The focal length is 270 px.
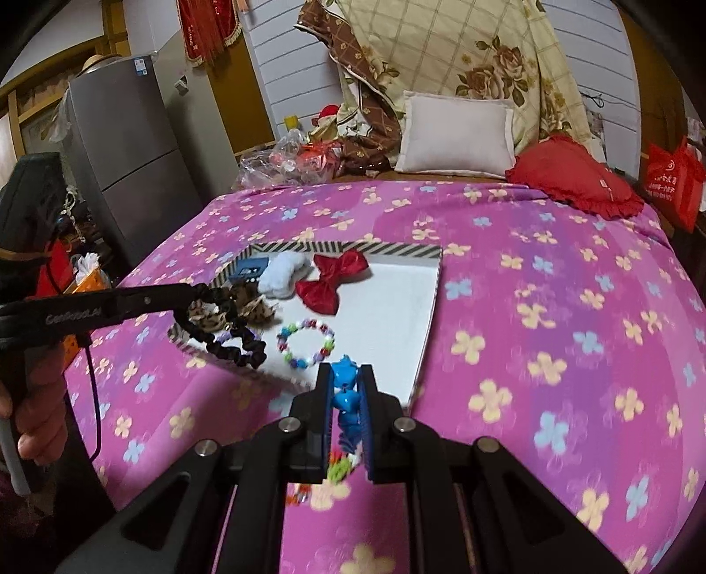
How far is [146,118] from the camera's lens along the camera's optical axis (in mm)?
910

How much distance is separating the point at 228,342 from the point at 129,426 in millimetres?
198

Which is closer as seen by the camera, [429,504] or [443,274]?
[429,504]

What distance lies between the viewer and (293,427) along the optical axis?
0.246 ft

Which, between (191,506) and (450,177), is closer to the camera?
(191,506)

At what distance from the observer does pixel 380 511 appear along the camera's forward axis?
15.7cm

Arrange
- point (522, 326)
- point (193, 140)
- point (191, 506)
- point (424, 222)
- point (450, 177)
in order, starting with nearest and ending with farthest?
point (191, 506)
point (522, 326)
point (424, 222)
point (450, 177)
point (193, 140)

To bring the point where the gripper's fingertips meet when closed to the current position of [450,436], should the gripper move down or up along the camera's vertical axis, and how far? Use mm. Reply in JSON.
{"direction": "down", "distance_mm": 74}

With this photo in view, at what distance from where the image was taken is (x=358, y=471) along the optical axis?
0.19m

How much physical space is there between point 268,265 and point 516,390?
34.8 cm

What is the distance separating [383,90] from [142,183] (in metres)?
1.23

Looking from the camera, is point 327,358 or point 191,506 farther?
point 327,358

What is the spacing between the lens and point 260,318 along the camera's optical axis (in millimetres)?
333

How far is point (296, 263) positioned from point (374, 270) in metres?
0.11

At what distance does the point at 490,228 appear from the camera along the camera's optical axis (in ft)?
1.33

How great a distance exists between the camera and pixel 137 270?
0.68 m

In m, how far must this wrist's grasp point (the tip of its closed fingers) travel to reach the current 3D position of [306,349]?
0.17

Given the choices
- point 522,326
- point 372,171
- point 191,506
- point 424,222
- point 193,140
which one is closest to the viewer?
point 191,506

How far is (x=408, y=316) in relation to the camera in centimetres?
30.0

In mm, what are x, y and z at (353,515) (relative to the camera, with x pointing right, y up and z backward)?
(10, -162, -159)

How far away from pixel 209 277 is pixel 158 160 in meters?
1.19

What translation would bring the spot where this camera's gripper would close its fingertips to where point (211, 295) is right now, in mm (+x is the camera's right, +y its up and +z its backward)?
(-95, 42, -52)

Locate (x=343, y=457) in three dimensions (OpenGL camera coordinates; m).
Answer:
(0.003, -0.123, -0.189)

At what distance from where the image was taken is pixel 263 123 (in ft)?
3.77

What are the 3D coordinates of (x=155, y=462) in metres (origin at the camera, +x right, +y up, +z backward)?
(-0.212, -0.182, -0.213)

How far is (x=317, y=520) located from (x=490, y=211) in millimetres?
546

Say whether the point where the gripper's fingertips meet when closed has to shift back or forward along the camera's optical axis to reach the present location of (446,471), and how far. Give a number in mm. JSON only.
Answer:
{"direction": "back", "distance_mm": 73}
